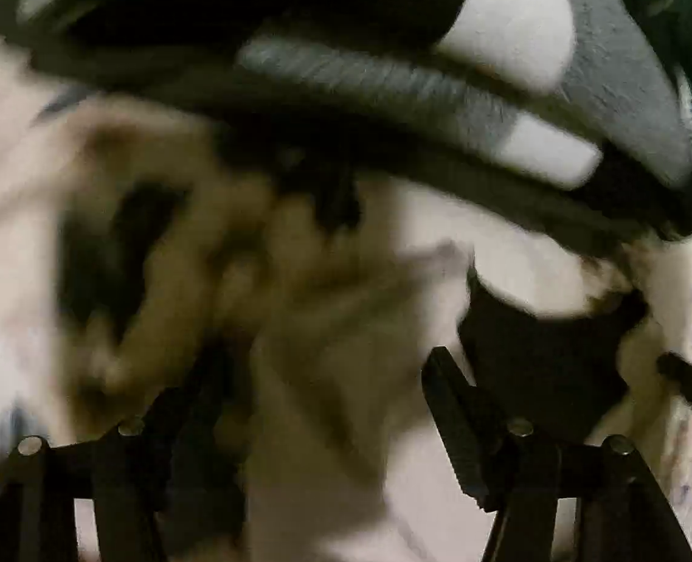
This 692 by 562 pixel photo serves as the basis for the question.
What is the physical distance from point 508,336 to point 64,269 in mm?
165

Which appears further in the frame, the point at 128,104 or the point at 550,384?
the point at 550,384

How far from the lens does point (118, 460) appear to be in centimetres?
6.0

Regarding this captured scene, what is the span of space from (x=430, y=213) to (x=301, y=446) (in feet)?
0.305

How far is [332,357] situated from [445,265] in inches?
2.18

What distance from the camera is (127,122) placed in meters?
0.091

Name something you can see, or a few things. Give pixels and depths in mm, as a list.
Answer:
- cream garment (337, 496): 112 mm

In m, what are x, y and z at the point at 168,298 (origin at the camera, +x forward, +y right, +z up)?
(0.096, -0.049, -0.005)

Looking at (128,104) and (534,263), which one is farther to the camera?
(534,263)

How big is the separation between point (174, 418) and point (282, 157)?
8.2cm

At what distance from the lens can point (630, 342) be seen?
198 millimetres

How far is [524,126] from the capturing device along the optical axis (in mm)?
79

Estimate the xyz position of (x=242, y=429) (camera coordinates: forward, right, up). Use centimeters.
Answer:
(10.2, -3.0, -4.5)

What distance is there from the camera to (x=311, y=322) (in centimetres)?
11.4

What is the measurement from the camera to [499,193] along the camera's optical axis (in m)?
0.122

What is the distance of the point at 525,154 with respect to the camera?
87 millimetres

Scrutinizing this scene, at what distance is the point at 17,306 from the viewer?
0.074 metres

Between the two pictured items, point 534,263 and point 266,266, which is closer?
point 266,266
